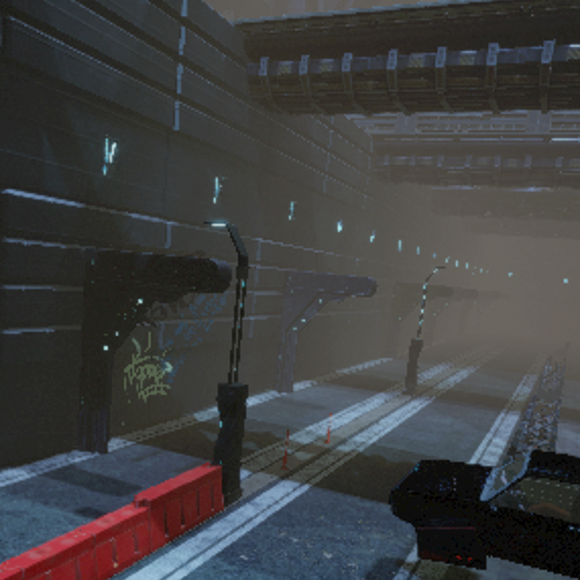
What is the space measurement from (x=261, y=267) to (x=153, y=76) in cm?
876

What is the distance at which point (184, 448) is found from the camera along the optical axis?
1663 centimetres

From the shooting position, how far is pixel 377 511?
13.5 meters

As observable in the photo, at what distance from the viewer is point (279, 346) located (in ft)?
86.9

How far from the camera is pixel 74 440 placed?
51.4 ft

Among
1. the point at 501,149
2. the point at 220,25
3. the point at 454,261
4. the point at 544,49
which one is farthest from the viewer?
the point at 454,261

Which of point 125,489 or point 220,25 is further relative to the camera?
point 220,25

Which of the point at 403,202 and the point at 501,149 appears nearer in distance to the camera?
the point at 501,149

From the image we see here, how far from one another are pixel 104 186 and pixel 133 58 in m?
3.12

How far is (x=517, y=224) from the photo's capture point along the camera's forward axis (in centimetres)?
6168

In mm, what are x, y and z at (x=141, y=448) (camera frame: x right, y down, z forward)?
(-3872, 4164, 16179)

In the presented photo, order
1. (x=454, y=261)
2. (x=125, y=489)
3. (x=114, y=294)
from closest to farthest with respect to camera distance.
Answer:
(x=125, y=489) → (x=114, y=294) → (x=454, y=261)

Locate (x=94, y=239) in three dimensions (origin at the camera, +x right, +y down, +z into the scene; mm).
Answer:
(-4710, -1113, 15637)

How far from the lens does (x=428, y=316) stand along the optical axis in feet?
178

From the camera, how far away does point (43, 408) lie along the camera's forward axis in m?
14.6

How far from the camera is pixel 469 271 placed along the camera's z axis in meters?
74.0

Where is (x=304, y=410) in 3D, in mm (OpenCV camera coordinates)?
(471, 4492, 23420)

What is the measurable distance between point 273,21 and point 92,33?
24.2ft

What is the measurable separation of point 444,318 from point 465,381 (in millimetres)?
28800

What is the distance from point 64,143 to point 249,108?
28.8 ft

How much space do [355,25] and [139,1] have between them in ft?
21.6

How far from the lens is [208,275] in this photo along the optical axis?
14.1m
